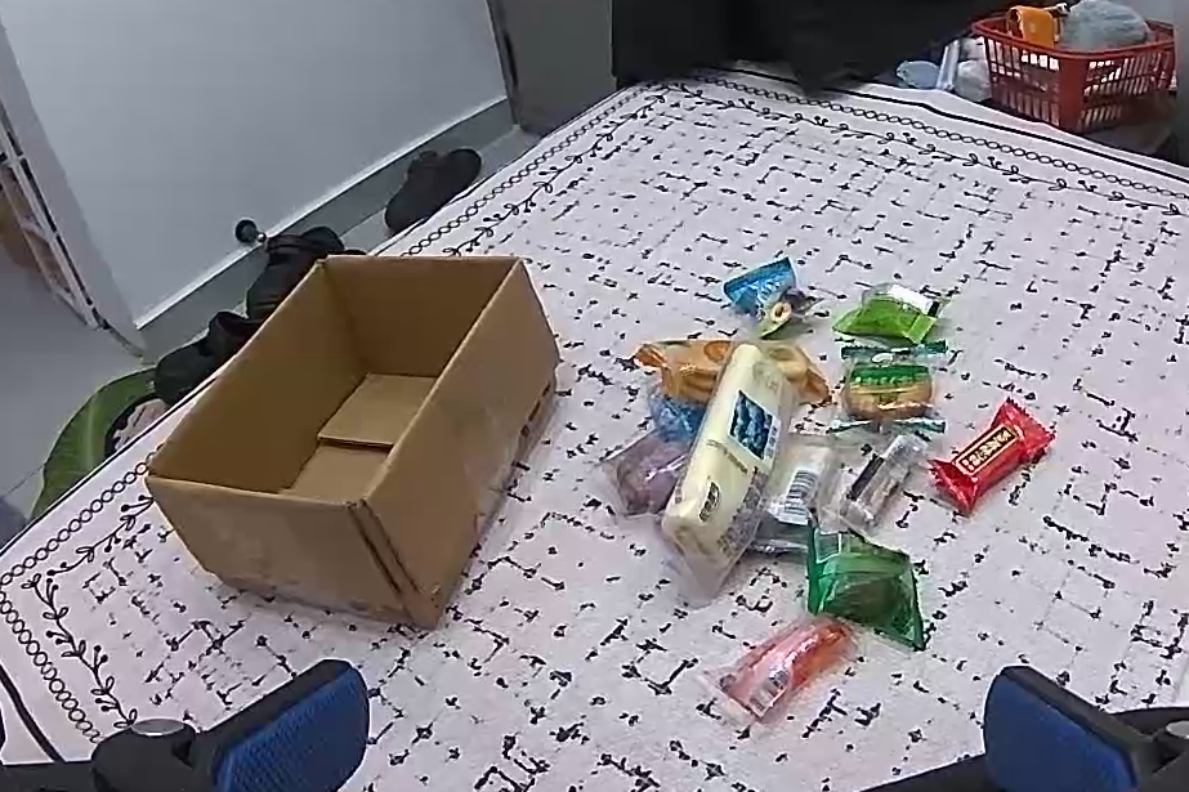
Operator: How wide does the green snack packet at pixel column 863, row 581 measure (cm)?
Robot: 3.5 cm.
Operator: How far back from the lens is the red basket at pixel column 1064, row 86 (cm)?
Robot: 72.6 cm.
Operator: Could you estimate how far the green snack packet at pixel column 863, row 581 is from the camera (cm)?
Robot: 40.7 cm.
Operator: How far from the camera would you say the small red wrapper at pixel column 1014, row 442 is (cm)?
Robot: 47.1 cm.
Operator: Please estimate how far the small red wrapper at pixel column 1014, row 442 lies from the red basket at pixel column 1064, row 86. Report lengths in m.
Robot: 0.422 m.
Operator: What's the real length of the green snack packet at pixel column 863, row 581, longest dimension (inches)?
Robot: 2.1 in.
